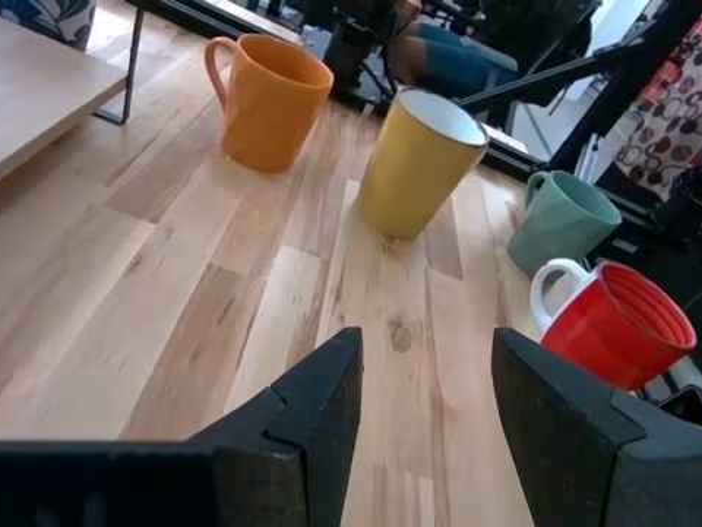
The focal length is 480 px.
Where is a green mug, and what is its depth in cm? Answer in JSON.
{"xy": [571, 214], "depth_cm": 47.8}
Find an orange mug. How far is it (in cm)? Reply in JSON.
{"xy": [275, 92], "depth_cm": 39.5}
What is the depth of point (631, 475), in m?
0.06
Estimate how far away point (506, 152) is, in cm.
76.3
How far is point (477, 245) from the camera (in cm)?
53.6
